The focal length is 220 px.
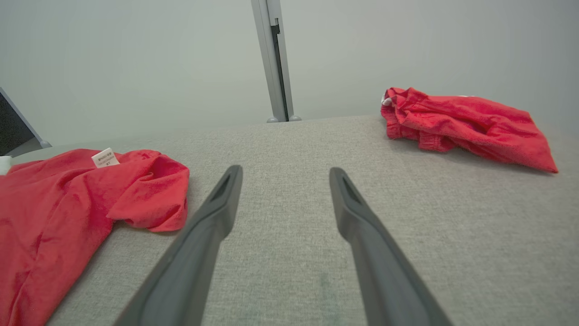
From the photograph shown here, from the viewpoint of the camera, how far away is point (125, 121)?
761 millimetres

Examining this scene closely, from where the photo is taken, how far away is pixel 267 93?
0.65m

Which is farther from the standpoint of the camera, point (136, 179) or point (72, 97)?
point (72, 97)

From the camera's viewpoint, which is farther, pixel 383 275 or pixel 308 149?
pixel 308 149

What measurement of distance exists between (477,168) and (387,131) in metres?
0.10

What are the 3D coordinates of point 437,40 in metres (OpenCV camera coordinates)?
(0.360, -0.291, 0.522)

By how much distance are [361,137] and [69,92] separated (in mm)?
963

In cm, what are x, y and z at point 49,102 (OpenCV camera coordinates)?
(-85.8, -20.8, 75.9)

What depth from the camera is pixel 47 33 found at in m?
0.62

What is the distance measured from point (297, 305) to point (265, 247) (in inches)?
1.93

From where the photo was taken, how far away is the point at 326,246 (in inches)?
6.71

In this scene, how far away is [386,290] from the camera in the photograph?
5.8 centimetres

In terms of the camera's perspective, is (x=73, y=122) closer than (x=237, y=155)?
No

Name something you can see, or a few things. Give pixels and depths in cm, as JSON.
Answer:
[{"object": "garment", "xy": [68, 203], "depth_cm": 19.3}]

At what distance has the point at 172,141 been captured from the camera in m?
0.38

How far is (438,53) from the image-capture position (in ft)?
1.76

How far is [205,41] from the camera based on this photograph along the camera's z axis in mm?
584

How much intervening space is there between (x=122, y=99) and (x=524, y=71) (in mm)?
1158
